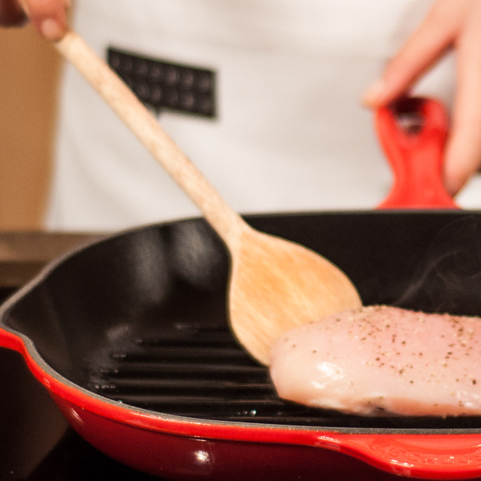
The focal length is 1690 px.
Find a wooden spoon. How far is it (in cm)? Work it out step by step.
Location: (256, 255)
Endpoints: (64, 35), (309, 321)
Size in pixels = sqrt((309 - 64)^2 + (321 - 35)^2) = 377 px
Real size: about 14.9 cm
Distance from the camera = focal length * real size / size in pixels = 1690 * 14.9 / 377 = 66.8 cm
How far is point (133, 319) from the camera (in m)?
0.665
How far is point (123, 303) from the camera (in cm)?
66.5
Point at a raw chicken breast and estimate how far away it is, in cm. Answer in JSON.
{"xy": [449, 368], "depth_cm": 62.2}
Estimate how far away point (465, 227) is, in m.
0.694
